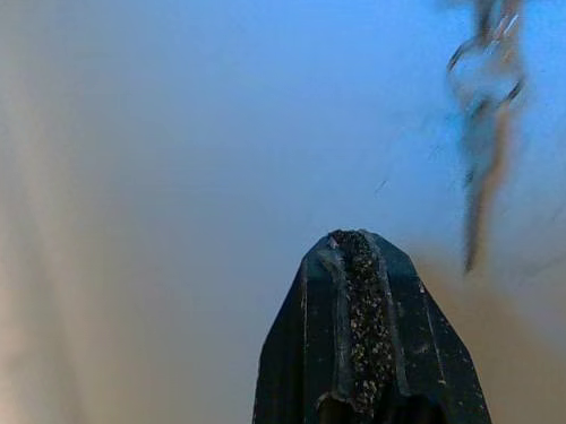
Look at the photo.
- what is distance of the point at (512,132) to the camera
Report lengths in millimetres. Roughly is fine. Return JSON.
- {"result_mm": 100}
- Which is nearer in depth, the point at (292,357) or the point at (507,123)? Return JSON.
- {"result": "point at (292,357)"}
- What is the depth value of the point at (353,414) (millimetres)? Roughly is fine. Return JSON.
- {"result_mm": 66}
- Find the depth of the point at (306,399). Report lengths in millimetres. Roughly is fine. Return JSON.
- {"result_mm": 67}
- Along the viewing direction, how far away is the point at (393,323) (millimetres)? Roughly is fine. Return JSON.
- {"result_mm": 75}
